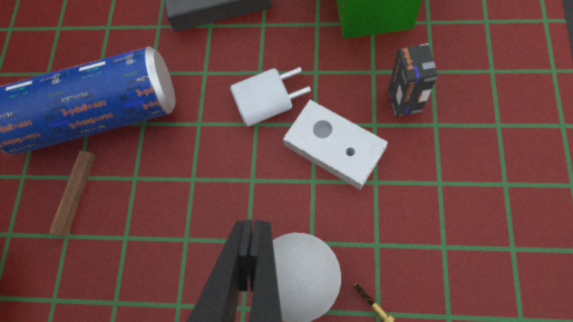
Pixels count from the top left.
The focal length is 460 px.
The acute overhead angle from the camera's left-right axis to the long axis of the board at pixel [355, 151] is 33°.
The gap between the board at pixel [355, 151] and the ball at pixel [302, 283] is 0.052 metres.
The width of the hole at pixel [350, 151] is 0.007 metres.
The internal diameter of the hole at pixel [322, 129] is 0.015 metres.
